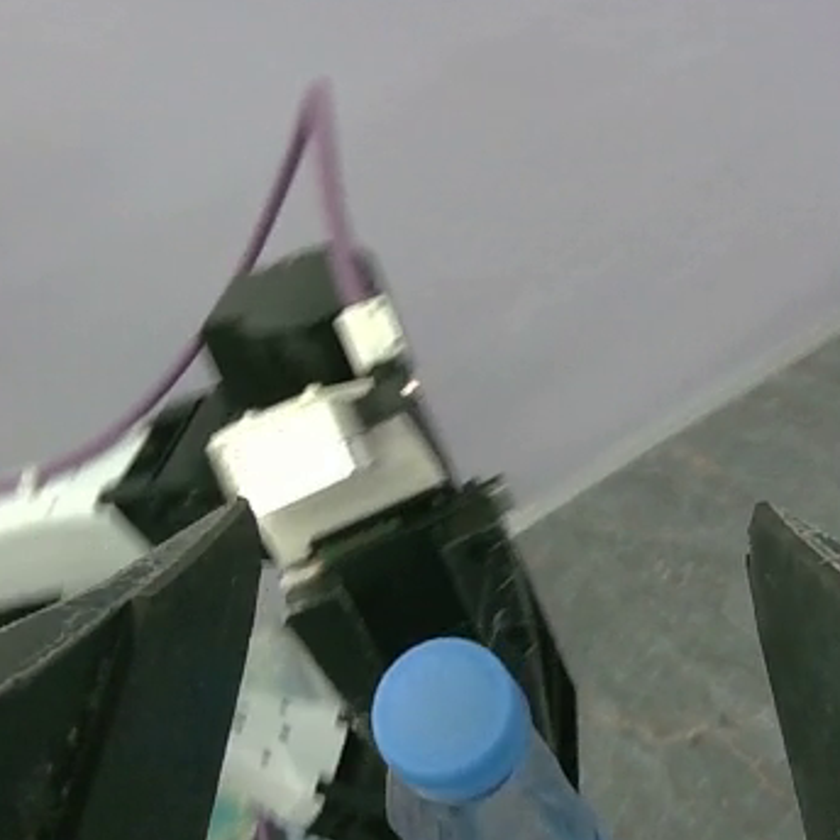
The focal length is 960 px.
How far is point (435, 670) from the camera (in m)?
0.23
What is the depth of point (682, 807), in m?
0.65
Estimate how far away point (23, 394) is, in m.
0.73
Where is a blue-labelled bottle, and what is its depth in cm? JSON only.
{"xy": [484, 807], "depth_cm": 22.6}
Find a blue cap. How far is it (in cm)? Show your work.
Pixel: (452, 716)
Endpoints: (393, 663), (507, 777)
Apparent size = sqrt((507 - 393)^2 + (777 - 663)^2) = 161 px
True size: about 3.9 cm
Distance = focal length * true size / apparent size = 960 * 3.9 / 161 = 23.3 cm
